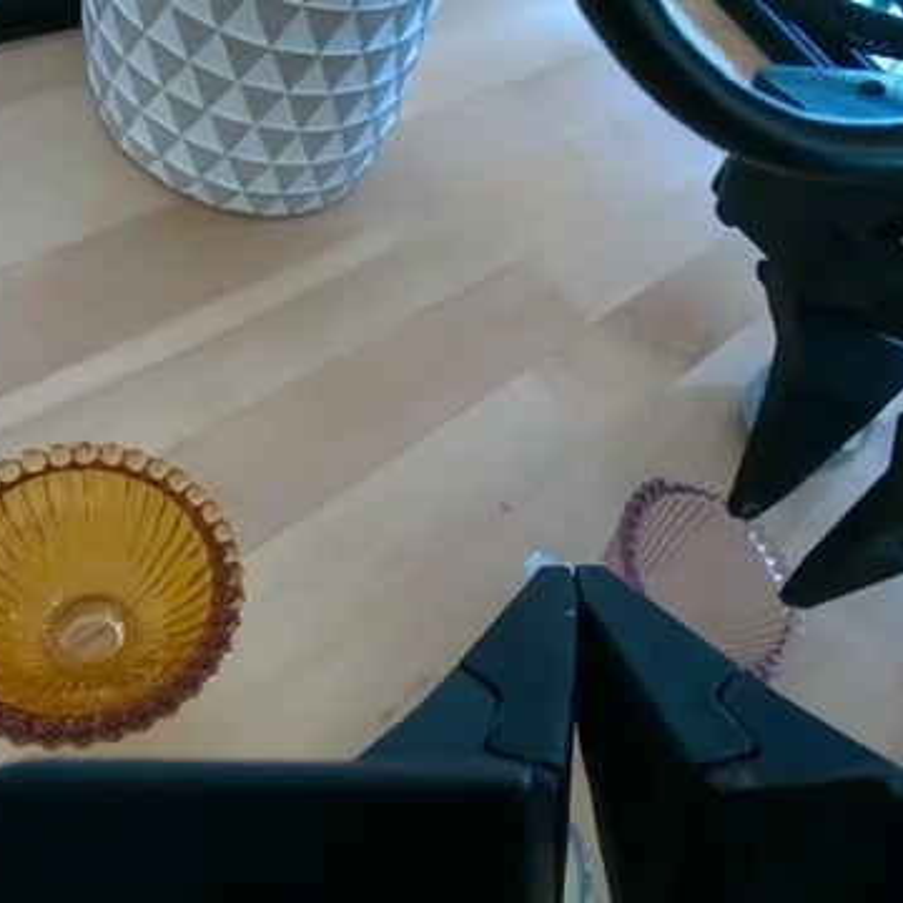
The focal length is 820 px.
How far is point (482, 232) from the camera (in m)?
0.400
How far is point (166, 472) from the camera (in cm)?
19.8
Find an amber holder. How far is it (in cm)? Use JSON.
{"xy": [71, 590], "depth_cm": 22.0}
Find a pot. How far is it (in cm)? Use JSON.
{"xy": [254, 94], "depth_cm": 29.1}
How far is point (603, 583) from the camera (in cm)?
9.8
